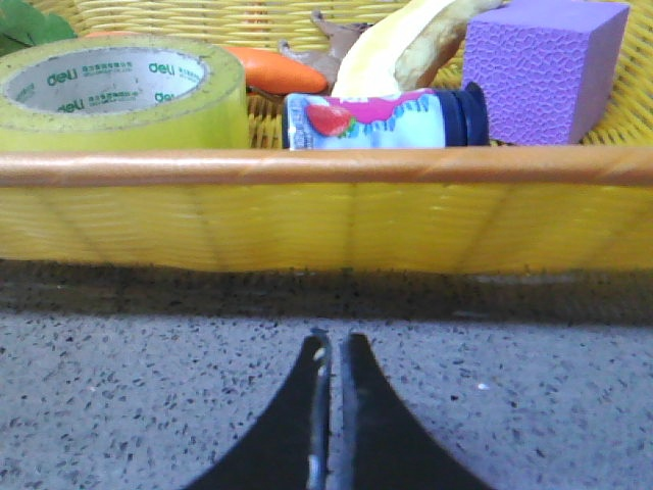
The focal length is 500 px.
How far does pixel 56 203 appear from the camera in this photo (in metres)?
0.144

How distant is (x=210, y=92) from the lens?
0.201m

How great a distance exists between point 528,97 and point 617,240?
0.380ft

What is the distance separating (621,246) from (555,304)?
0.034 meters

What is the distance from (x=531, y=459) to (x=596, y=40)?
186 mm

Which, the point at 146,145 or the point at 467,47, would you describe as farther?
the point at 467,47

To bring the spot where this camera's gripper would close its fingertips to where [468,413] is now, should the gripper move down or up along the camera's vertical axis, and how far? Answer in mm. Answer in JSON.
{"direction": "down", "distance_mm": 22}

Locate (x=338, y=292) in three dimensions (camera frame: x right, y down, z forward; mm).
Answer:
(3, 22, 190)

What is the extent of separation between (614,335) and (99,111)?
0.813 ft

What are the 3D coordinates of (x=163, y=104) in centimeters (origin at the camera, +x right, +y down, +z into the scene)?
(-6.3, -4.9, 18.9)

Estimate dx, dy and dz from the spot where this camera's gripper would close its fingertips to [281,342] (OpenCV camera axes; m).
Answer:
(-0.018, 0.005, 0.054)

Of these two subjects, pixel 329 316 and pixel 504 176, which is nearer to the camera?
pixel 504 176

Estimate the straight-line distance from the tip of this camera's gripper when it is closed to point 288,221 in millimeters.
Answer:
50

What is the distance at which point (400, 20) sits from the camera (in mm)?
282

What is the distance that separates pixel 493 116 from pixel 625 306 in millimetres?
122

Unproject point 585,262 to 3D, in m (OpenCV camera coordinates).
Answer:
(0.087, 0.010, 0.172)

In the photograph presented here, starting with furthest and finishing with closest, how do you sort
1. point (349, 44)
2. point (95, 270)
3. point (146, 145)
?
point (349, 44) → point (95, 270) → point (146, 145)

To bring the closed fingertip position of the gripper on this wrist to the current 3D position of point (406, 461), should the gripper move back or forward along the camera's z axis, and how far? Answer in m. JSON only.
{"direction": "back", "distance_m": 0.050}

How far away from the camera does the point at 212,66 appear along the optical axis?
0.732 ft

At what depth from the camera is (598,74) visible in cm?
24.7

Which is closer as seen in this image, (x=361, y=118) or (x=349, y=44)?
(x=361, y=118)

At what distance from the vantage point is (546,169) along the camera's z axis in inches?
4.86

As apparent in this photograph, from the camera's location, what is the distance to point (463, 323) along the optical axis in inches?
7.00

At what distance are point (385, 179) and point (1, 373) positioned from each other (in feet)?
0.450

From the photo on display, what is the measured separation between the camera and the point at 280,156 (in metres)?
0.125

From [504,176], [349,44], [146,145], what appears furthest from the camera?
[349,44]

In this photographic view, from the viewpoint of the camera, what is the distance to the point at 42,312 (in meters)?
0.181
